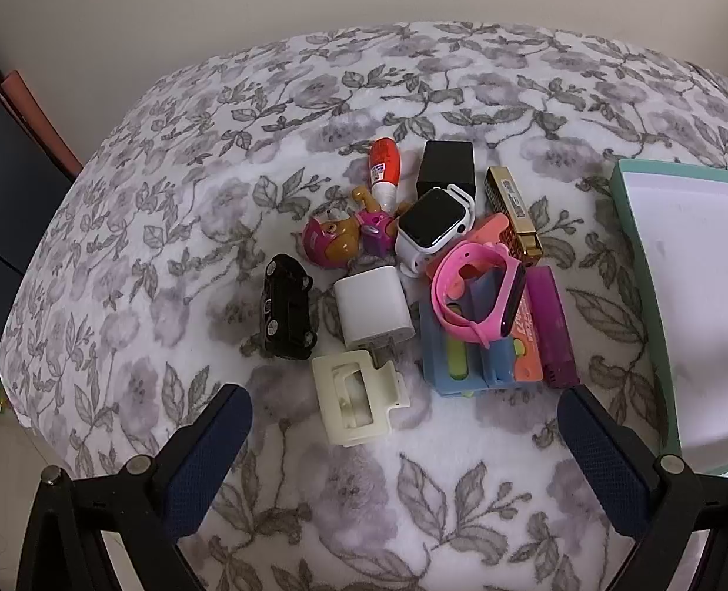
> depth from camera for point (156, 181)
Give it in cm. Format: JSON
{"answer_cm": 39.7}
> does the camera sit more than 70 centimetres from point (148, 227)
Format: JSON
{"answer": false}
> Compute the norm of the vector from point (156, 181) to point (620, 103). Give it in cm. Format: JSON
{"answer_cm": 55.7}
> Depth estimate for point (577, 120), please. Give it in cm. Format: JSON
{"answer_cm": 26.9}
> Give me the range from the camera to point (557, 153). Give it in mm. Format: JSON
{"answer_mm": 261}
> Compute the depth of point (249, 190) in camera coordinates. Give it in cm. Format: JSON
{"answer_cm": 33.0}
